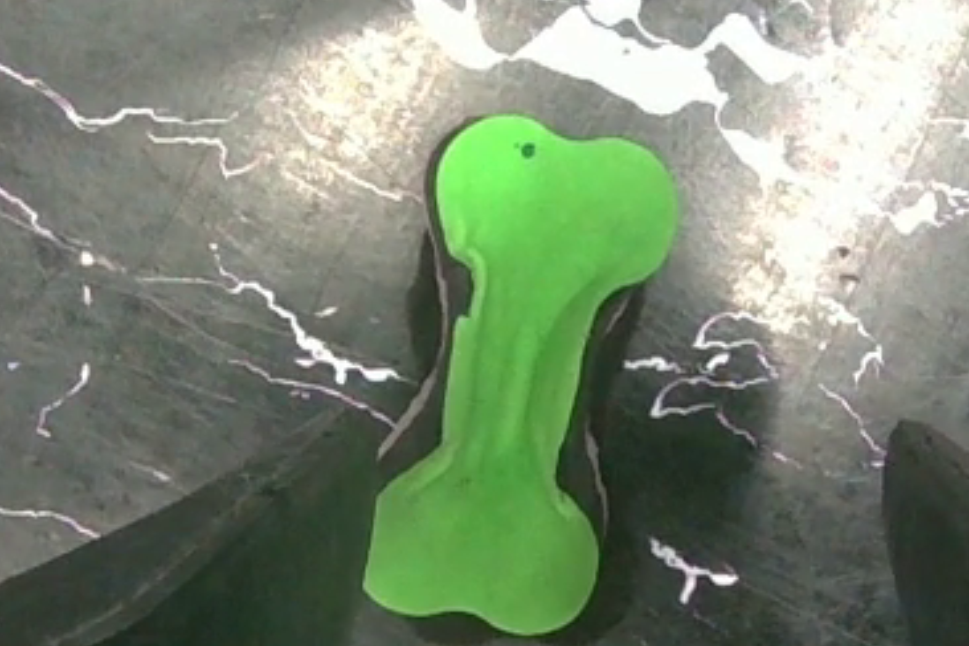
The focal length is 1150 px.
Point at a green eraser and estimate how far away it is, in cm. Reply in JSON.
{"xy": [549, 207], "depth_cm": 15.2}
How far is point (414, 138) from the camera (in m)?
0.176
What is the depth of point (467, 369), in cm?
15.6
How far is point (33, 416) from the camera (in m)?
0.174
